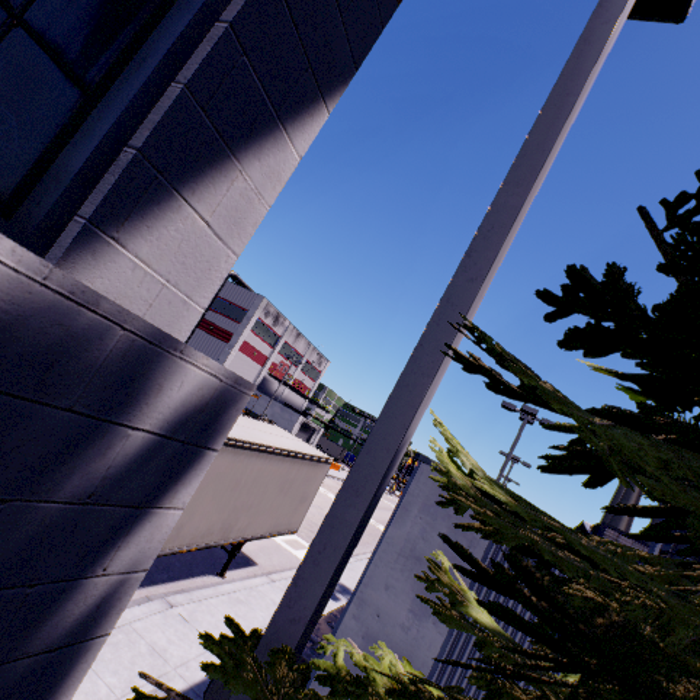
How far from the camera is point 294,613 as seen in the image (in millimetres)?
2307

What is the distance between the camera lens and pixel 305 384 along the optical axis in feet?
241

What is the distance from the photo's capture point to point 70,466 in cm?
106

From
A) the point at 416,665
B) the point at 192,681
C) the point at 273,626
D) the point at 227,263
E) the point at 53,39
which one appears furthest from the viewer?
the point at 192,681

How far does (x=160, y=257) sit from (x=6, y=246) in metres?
0.52

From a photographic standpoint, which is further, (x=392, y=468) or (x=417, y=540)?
(x=417, y=540)

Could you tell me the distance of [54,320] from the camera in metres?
0.89

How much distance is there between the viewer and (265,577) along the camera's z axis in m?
14.3

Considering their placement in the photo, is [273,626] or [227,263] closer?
[227,263]

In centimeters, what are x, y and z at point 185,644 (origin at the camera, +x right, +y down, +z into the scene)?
(-316, 562, 896)

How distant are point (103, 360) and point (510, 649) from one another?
4.26 ft

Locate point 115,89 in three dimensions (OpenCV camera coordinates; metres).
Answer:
(-0.58, -0.64, 1.12)

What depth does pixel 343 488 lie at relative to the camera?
245cm

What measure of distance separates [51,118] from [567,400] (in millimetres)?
1468

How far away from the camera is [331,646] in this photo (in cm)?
333

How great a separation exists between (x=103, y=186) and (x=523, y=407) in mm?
21016

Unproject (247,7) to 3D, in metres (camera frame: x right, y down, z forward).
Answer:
(-0.27, -0.90, 1.20)

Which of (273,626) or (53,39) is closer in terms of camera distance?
(53,39)

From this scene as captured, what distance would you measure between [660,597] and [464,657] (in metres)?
3.44

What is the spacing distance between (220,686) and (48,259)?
8823 millimetres

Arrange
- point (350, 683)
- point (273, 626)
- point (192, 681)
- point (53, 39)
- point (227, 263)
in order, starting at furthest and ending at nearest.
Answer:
point (192, 681) → point (350, 683) → point (273, 626) → point (227, 263) → point (53, 39)

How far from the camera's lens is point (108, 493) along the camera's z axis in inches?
47.1

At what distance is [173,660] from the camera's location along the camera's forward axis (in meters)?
8.40
